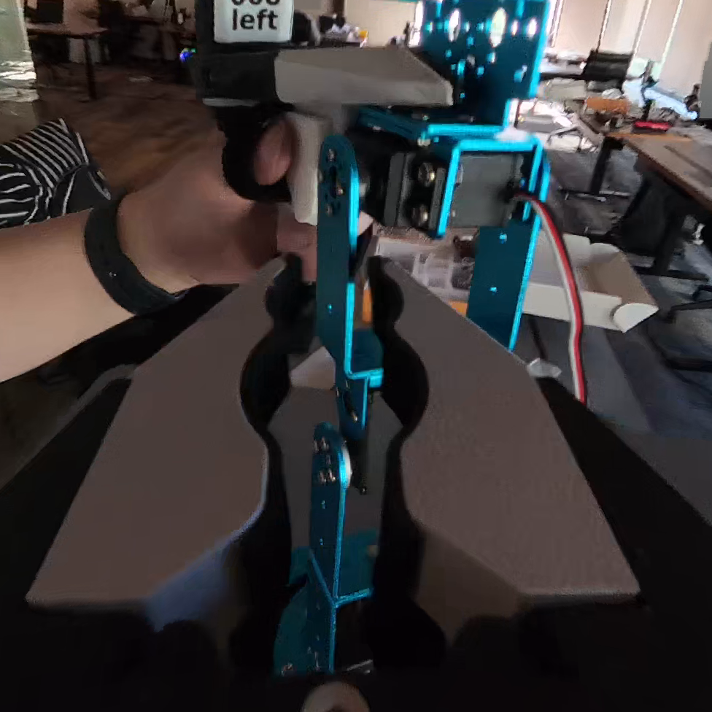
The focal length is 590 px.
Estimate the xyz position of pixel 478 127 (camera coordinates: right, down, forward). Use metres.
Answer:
(0.030, -0.058, 0.142)

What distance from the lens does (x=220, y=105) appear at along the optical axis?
23.0 cm

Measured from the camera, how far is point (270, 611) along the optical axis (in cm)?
27.0

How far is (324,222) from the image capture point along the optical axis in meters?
0.157

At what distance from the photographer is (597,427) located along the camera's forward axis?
0.087 m

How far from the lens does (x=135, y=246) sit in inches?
11.33

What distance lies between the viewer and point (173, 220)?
10.72 inches

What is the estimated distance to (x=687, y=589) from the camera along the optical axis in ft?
0.221

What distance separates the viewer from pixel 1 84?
3213 mm

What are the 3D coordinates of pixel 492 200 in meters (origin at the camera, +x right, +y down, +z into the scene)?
(0.036, -0.043, 0.155)

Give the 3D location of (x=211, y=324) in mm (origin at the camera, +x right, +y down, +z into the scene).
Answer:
(-27, -7, 107)

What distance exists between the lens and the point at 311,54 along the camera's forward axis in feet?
0.570
